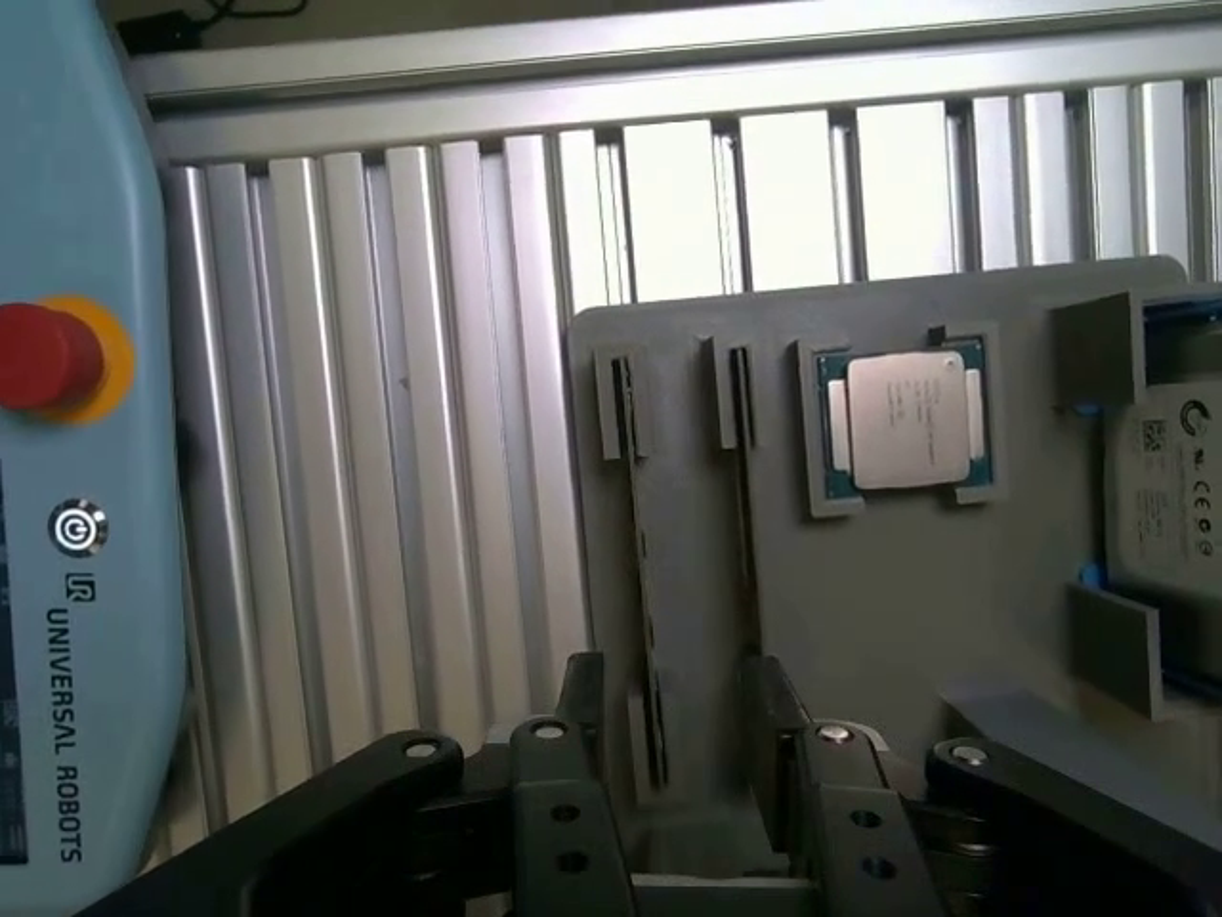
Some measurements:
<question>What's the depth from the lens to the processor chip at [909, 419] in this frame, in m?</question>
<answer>0.237 m.</answer>
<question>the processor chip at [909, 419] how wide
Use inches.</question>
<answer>1.5 in.</answer>
